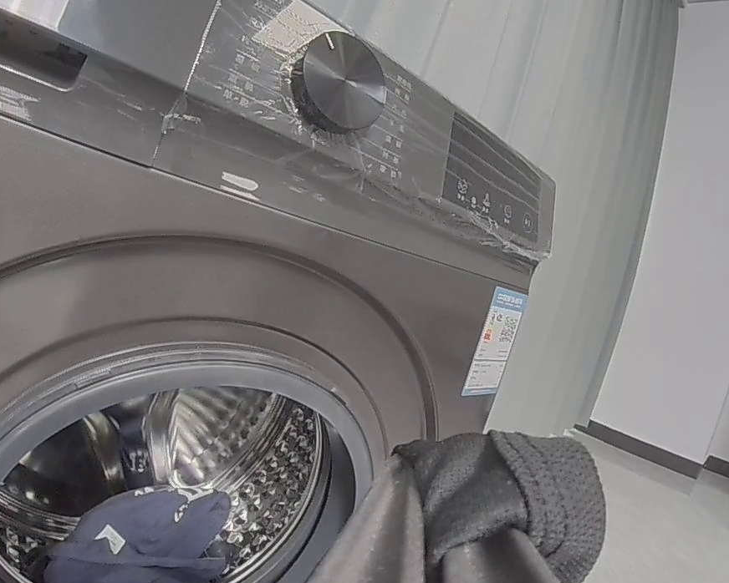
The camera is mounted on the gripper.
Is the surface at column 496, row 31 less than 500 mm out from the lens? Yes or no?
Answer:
no
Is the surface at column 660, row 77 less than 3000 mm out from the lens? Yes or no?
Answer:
yes
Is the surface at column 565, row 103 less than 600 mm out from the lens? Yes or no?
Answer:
no
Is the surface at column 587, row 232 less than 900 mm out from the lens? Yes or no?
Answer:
no
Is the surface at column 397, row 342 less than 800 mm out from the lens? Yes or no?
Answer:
yes
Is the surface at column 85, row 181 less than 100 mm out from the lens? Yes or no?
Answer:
no
